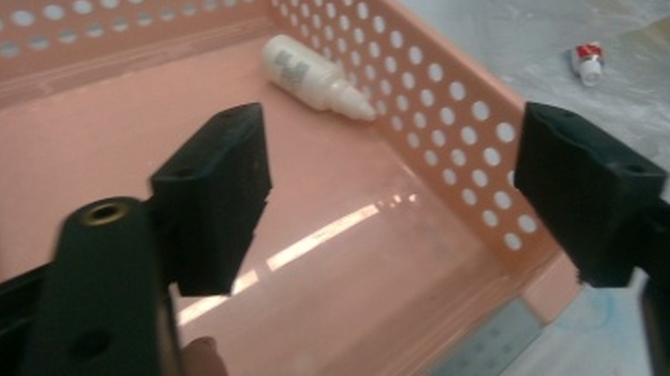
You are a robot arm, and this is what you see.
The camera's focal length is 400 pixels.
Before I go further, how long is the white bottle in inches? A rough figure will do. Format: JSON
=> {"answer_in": 3}
